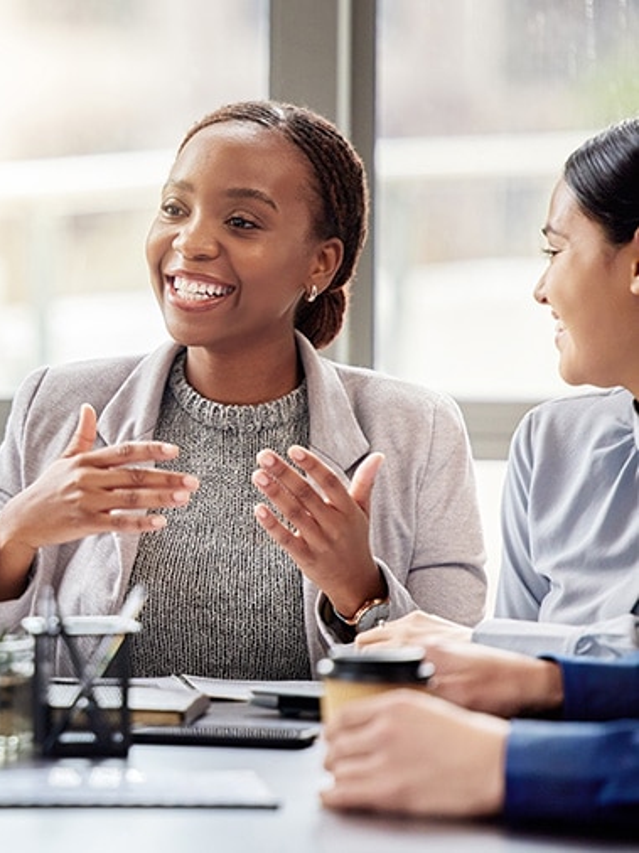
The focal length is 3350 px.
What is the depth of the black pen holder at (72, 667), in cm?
268.6
